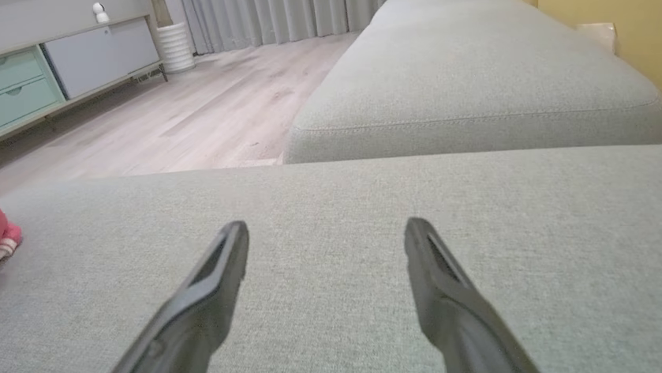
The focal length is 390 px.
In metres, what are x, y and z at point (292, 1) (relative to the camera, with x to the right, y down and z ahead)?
(-0.351, -1.674, 3.567)

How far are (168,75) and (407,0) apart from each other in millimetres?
2280

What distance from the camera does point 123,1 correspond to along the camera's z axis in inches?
120.23

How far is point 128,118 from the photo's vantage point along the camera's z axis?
7.337 feet

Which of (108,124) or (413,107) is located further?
(108,124)

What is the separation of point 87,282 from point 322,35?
368.5cm

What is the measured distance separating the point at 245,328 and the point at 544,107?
0.50m

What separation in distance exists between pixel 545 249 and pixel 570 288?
0.03 m

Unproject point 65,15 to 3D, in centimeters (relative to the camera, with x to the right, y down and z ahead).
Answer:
(-177.8, -114.5, 255.5)

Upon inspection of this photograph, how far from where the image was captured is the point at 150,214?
1.140 feet

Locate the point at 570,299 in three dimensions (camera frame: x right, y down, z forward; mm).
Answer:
(117, 55, 189)

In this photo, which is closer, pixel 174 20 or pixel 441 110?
pixel 441 110

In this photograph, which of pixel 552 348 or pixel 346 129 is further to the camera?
pixel 346 129

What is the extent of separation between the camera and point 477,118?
1.791 ft

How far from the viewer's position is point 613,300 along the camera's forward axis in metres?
0.18

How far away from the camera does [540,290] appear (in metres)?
0.20

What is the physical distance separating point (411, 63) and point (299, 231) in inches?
20.39

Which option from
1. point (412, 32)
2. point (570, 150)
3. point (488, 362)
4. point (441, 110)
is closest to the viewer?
point (488, 362)

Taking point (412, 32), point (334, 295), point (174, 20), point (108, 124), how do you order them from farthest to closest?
point (174, 20)
point (108, 124)
point (412, 32)
point (334, 295)

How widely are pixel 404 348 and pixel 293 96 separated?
1923 mm

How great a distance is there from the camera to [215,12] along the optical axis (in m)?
3.75

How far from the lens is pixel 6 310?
0.26m

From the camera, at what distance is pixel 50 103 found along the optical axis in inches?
81.48
